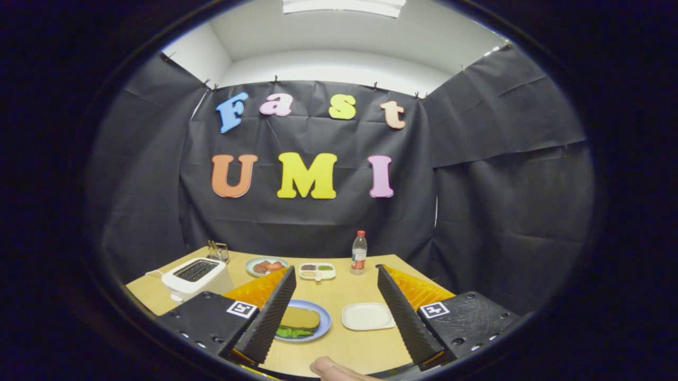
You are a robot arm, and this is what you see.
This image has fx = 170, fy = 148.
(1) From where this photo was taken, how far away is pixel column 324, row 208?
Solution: 102 cm
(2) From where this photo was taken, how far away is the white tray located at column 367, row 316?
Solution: 36 cm
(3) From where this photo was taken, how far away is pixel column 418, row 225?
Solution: 108 cm
